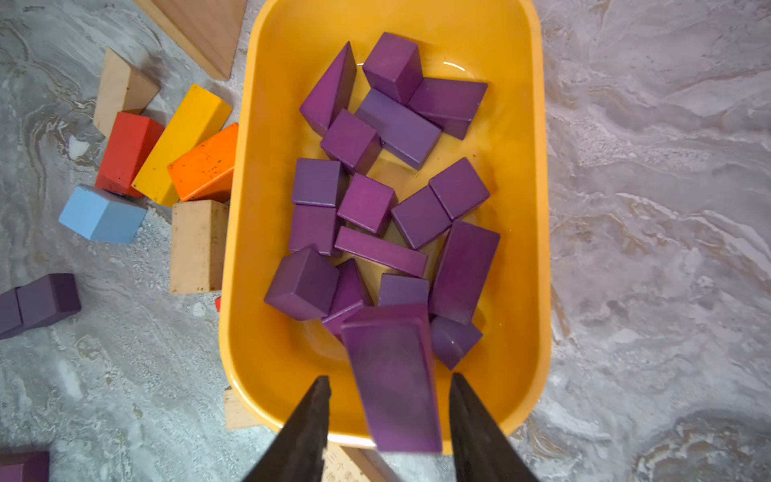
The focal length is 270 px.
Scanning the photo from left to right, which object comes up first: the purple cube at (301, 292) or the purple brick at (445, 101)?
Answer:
the purple cube
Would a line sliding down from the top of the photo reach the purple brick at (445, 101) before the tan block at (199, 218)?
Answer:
yes
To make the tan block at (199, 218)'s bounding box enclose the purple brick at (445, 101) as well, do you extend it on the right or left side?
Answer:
right
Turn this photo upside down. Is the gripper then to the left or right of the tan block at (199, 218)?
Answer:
left
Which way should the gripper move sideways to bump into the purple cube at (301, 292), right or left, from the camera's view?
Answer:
left
